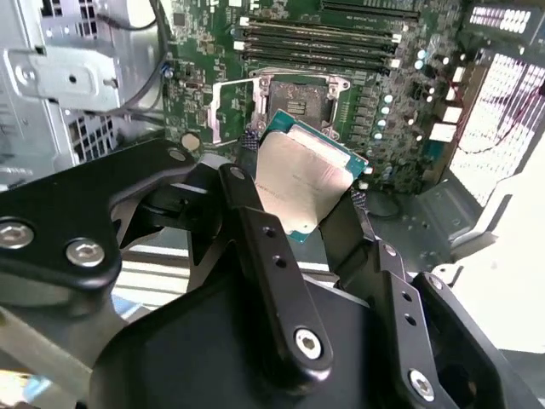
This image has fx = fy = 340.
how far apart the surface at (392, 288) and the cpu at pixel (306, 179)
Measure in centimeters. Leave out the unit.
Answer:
6.4
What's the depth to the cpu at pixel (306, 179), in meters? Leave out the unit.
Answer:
0.144
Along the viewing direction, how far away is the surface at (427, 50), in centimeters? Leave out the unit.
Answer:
32.2
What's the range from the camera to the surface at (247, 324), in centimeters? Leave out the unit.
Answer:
6.9
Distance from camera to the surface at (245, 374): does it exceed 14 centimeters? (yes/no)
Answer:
No
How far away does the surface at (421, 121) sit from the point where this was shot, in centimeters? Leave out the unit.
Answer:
35.9
